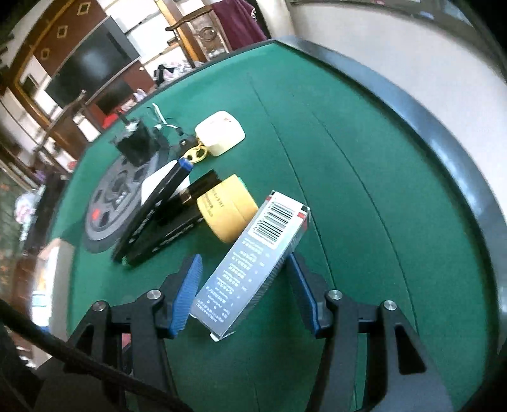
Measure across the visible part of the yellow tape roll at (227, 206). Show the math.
Real size ~ 3.2 cm
Edge pixels: (208, 224), (250, 196)
Size in pixels = sqrt((250 - 208)**2 + (224 - 196)**2) = 50 px
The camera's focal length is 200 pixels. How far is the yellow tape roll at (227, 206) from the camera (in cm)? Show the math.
Distance from the camera = focal length * real size / size in pixels = 200 * 3.2 / 50 = 12.8 cm
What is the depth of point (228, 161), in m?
0.20
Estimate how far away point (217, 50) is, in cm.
85.8
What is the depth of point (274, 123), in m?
0.20
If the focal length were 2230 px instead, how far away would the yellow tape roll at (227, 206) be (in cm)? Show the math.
Distance from the camera = focal length * real size / size in pixels = 2230 * 3.2 / 50 = 142.7 cm
